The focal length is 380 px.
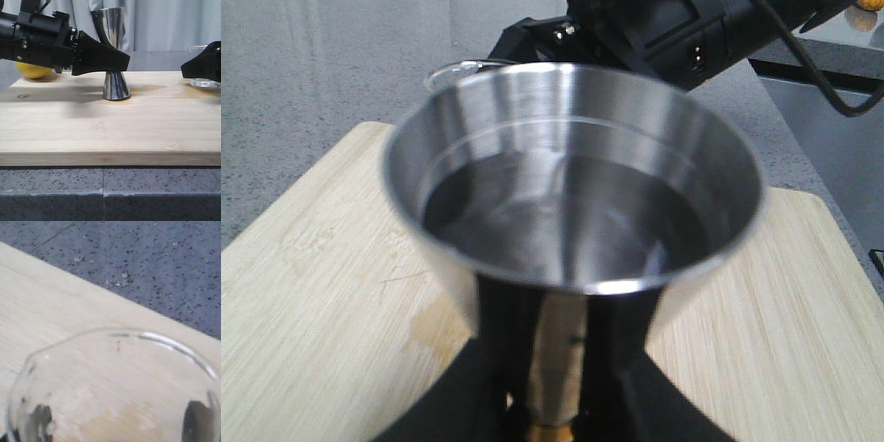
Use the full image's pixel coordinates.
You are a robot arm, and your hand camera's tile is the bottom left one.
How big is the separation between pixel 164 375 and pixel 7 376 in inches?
3.16

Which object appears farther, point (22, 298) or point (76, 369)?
point (22, 298)

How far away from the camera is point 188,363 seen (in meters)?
0.12

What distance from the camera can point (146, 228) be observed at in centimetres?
28.0

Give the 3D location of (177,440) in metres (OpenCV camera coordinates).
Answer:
(0.022, 0.036, 0.126)

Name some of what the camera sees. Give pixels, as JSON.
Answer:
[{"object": "beaker", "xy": [120, 383]}]

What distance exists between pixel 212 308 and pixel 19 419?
0.487 feet

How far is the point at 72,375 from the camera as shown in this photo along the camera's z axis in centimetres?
10.8

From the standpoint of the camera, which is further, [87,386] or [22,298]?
[22,298]

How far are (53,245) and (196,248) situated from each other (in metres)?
0.10

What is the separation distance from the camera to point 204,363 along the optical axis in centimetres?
15.1

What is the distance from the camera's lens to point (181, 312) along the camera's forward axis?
21.5 centimetres

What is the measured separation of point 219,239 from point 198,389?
0.17 meters

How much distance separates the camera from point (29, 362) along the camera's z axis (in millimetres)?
165

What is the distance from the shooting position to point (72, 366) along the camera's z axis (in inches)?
4.16

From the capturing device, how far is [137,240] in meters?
0.27

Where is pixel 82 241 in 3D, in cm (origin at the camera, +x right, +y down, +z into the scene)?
(-2.0, -6.4, 27.1)

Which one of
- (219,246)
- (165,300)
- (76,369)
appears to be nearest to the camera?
(76,369)
